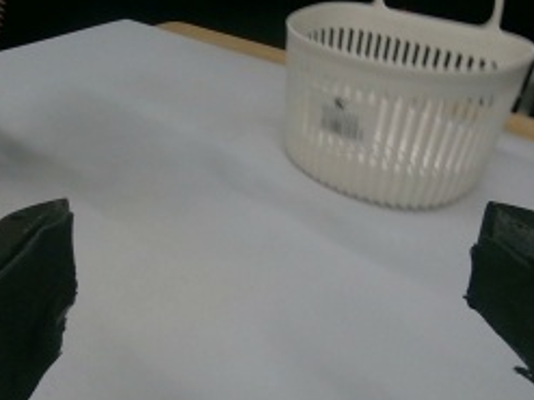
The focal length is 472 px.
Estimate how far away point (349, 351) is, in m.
0.227
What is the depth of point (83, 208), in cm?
32.0
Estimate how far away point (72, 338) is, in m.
0.233
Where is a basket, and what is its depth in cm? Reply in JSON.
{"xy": [403, 102], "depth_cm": 27.3}
